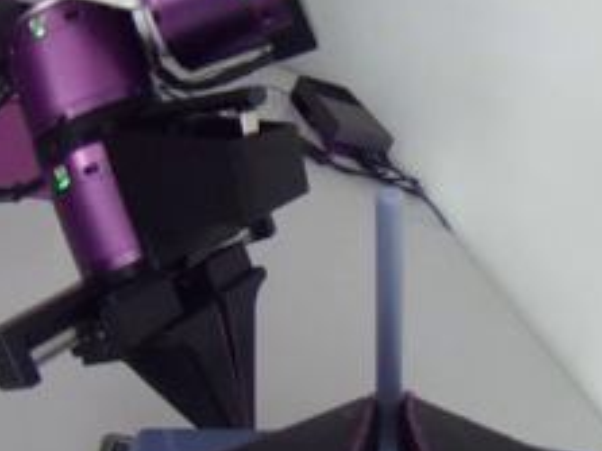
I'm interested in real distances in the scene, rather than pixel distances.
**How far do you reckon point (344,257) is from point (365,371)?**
Around 203 millimetres.

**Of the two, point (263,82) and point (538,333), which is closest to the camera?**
Point (538,333).

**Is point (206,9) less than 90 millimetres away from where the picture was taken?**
No.

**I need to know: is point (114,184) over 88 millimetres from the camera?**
Yes.

